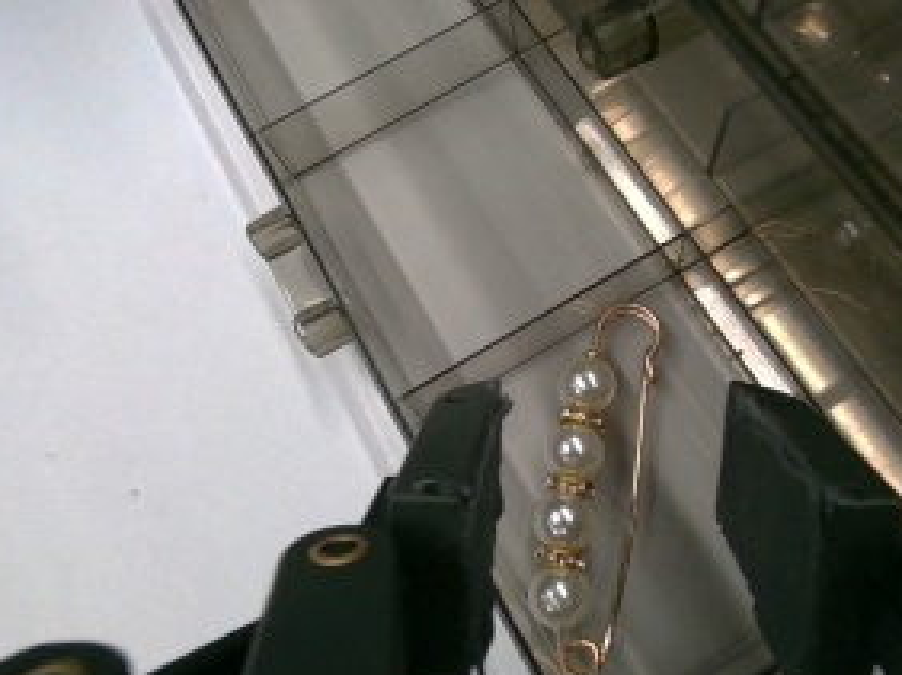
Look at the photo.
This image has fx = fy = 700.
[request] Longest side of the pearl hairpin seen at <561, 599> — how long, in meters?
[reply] 0.075 meters
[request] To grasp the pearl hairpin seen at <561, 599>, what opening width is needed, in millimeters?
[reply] 19 millimeters
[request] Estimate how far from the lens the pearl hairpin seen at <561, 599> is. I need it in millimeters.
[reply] 133 millimeters
